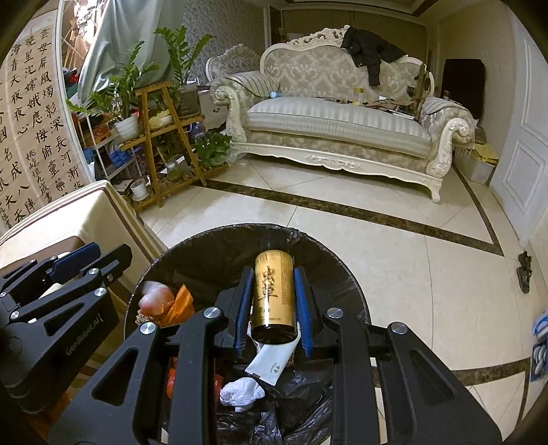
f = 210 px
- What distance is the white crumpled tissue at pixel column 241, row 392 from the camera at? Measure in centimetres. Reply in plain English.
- The distance from the camera to the white crumpled tissue at pixel column 241, row 392 is 16.4 cm.
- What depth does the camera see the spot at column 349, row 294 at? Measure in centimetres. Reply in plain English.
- Looking through the camera, the spot at column 349, row 294 is about 20.7 cm away.
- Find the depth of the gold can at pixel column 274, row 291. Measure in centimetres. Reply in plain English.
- The distance from the camera to the gold can at pixel column 274, row 291 comes out to 9.9 cm.
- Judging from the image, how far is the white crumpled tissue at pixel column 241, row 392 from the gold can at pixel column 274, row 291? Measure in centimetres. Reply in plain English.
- Taking depth into account, the white crumpled tissue at pixel column 241, row 392 and the gold can at pixel column 274, row 291 are 16.1 cm apart.
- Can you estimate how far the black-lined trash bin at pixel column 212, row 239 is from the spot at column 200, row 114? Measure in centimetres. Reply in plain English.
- The straight-line distance between the spot at column 200, row 114 and the black-lined trash bin at pixel column 212, row 239 is 117.0 cm.
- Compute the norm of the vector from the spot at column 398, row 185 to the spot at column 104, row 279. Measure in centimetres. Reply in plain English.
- Measured in 3D, the distance from the spot at column 398, row 185 to the spot at column 104, row 279 is 161.5 cm.
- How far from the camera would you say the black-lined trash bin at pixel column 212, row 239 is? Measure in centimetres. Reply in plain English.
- The black-lined trash bin at pixel column 212, row 239 appears at a camera distance of 28.5 cm.
